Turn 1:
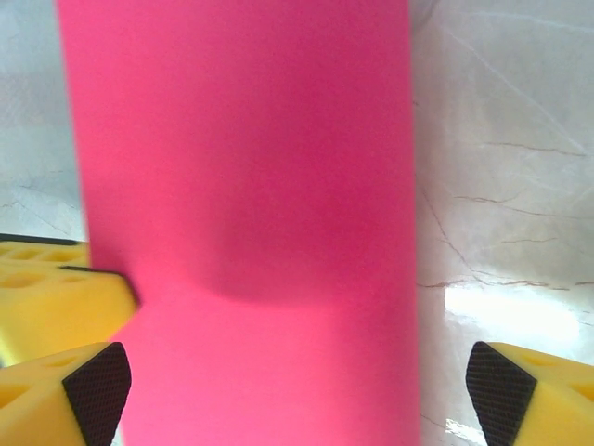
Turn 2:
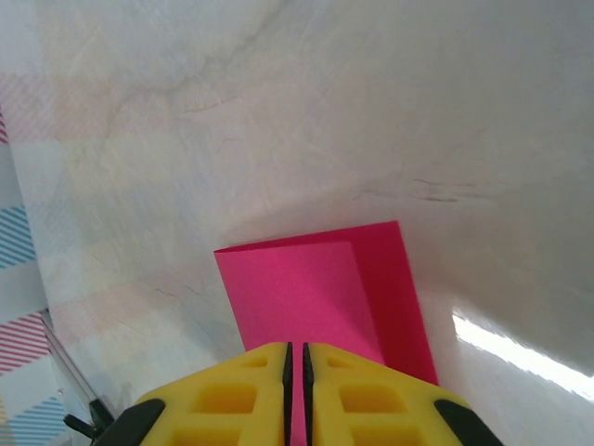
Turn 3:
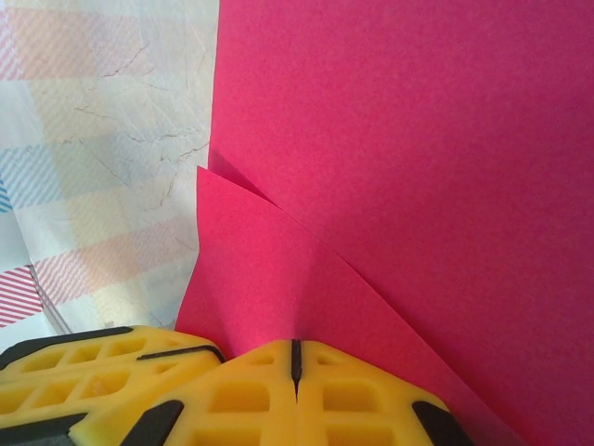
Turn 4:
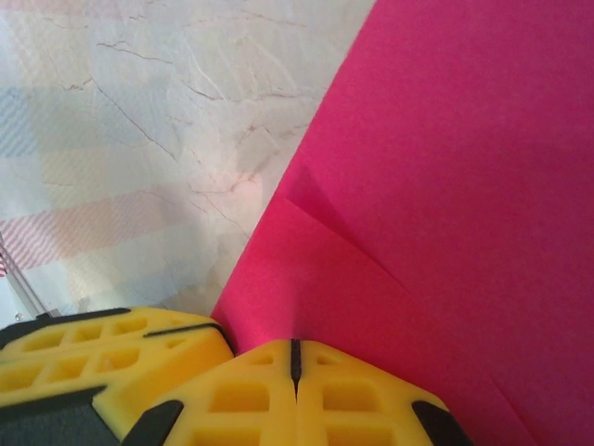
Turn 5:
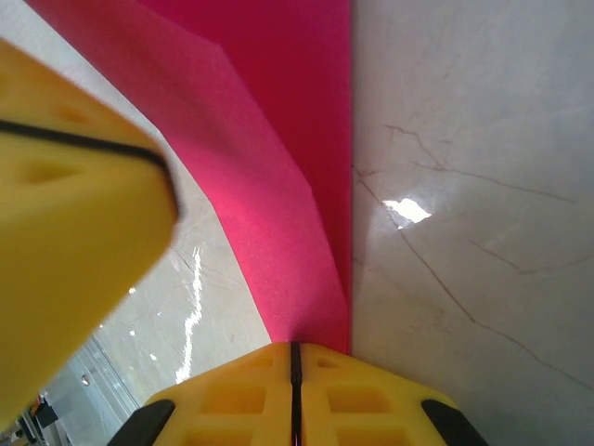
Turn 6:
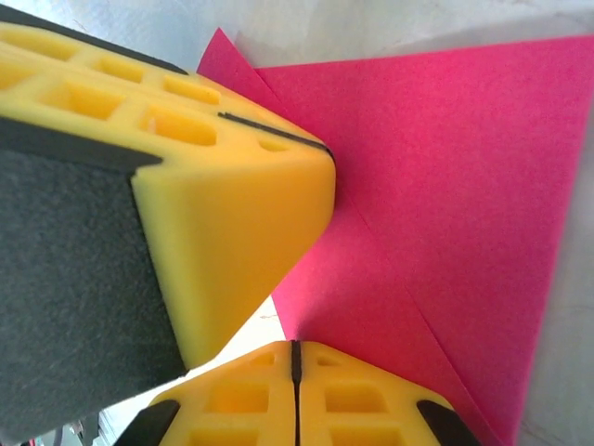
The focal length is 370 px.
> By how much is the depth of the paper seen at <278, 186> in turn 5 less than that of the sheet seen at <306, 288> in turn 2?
0.054 meters.
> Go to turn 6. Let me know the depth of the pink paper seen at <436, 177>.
0.059 meters.
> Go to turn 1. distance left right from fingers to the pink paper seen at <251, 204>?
Left by 0.015 meters.
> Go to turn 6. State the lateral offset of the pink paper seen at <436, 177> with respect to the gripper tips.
Right by 0.022 meters.
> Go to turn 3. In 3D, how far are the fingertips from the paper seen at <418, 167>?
0.059 meters.
